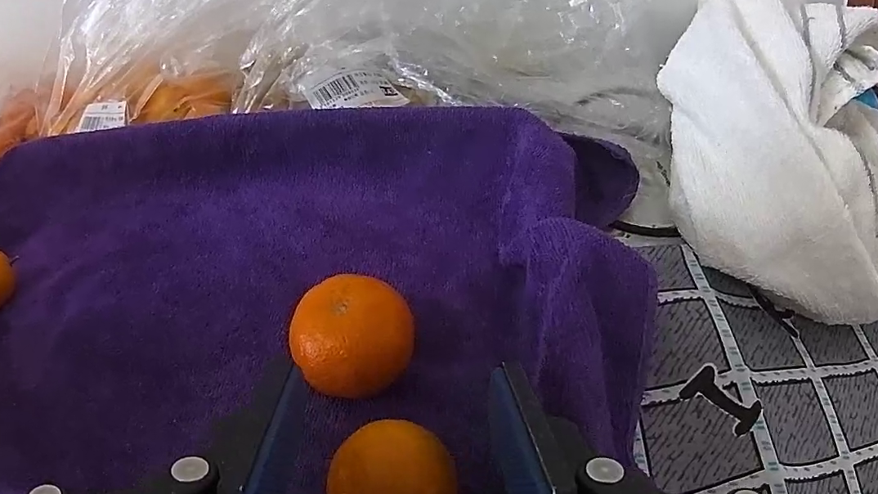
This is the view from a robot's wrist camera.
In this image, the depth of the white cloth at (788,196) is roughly 6 in.
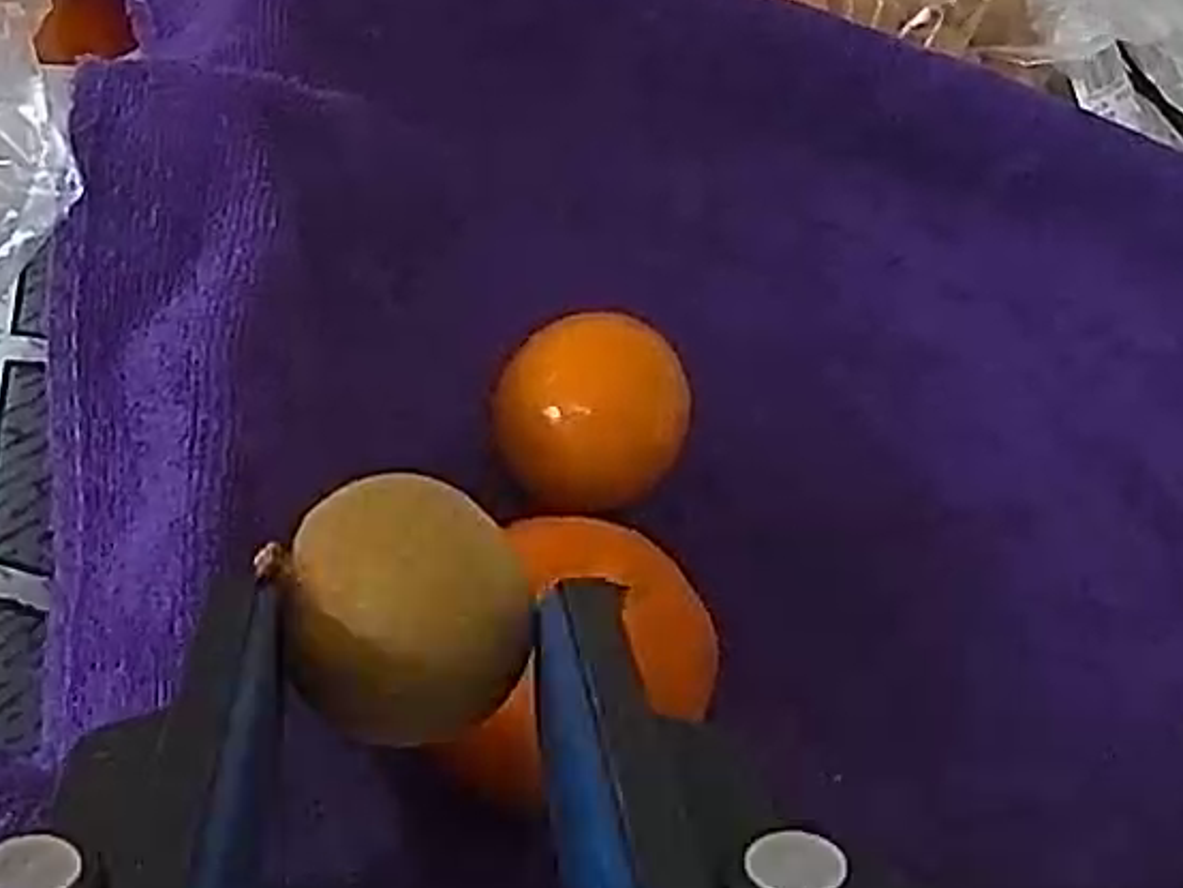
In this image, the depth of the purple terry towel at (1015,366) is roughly 11 in.
